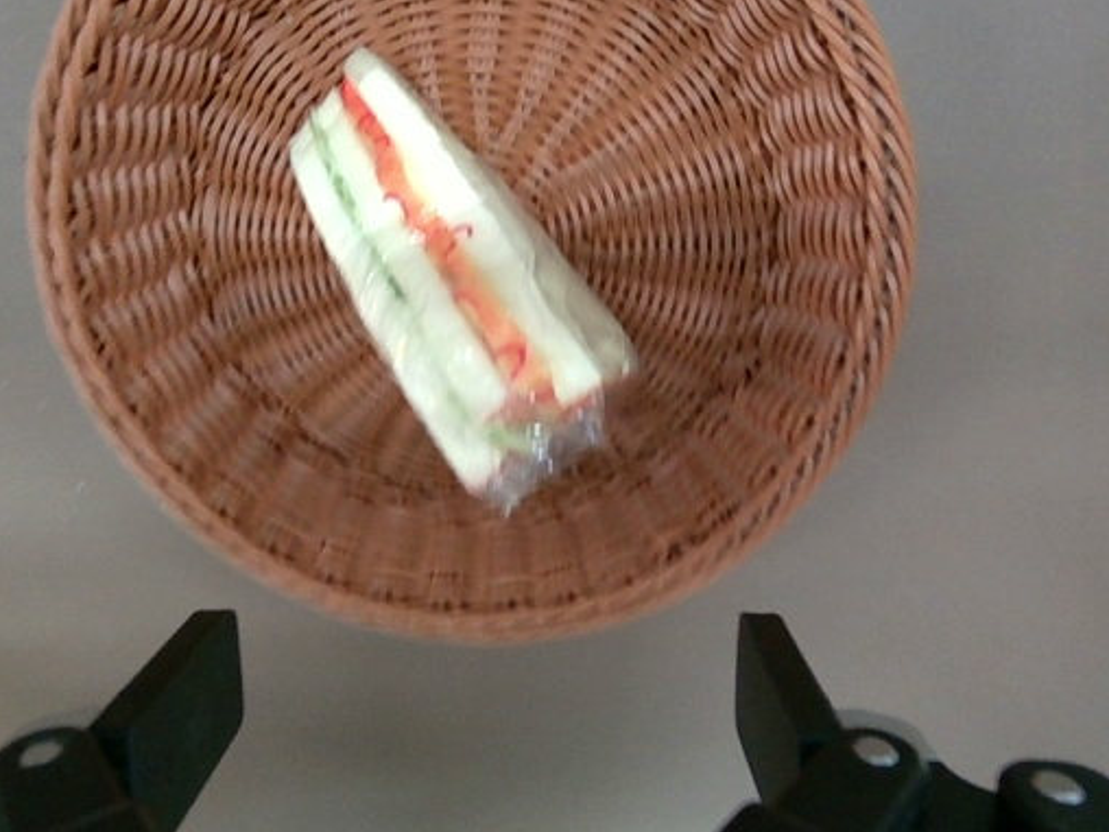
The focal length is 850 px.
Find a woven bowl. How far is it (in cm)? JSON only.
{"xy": [771, 81], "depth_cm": 28.9}
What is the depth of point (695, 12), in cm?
29.4
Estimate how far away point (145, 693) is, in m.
0.118
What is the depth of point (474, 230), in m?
0.238
